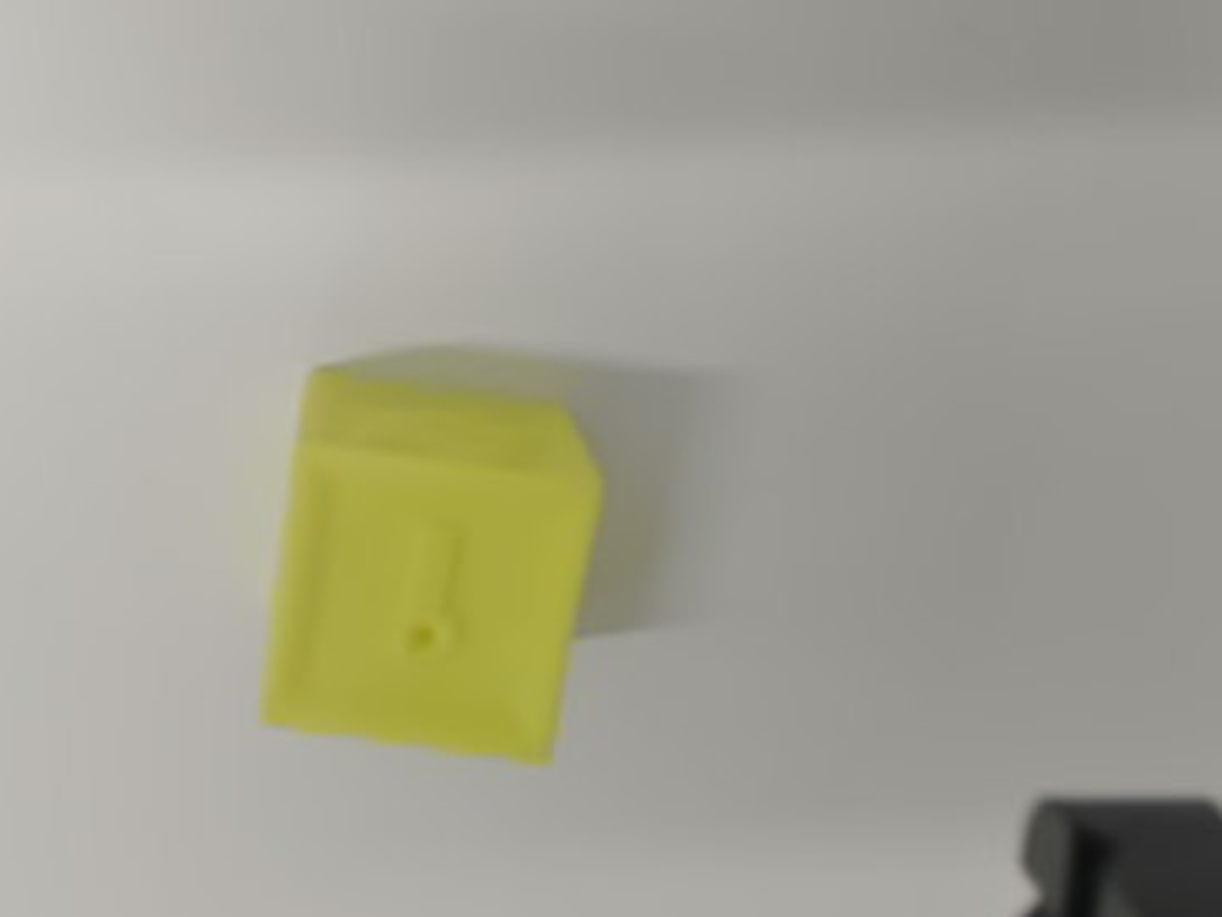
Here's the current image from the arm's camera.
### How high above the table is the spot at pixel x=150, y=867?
It's 0.0 centimetres up.

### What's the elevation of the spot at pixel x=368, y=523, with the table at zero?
Its height is 5.0 centimetres.

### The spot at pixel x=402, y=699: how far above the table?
It's 4.9 centimetres up.

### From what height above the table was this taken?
It's 33.0 centimetres up.

